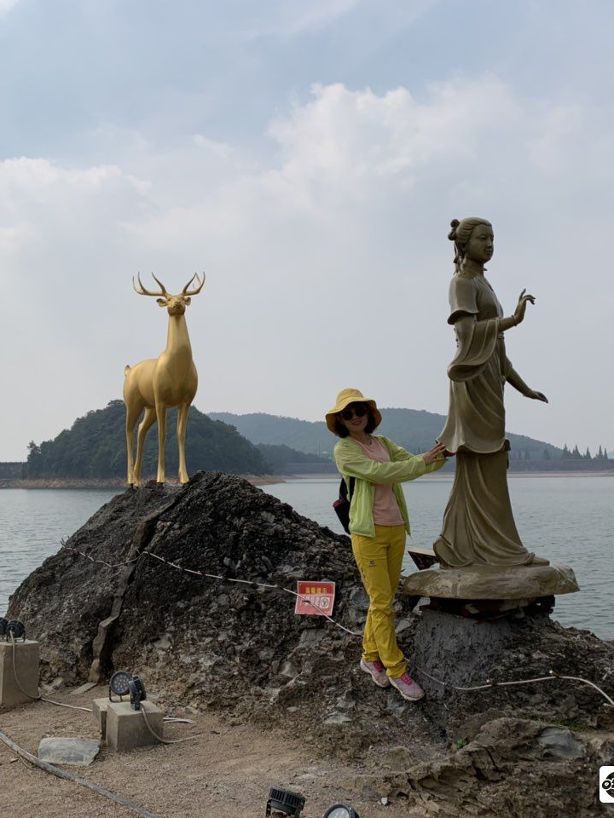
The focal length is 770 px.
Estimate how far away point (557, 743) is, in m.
4.91
